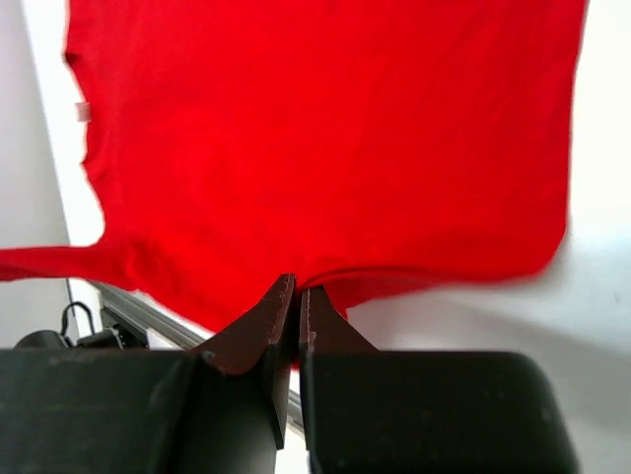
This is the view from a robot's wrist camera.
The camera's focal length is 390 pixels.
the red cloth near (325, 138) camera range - 0.24 metres
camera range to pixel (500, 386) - 0.03 metres
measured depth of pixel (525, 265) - 0.17 metres
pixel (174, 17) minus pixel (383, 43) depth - 0.14 metres
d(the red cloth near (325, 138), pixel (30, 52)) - 0.74 metres
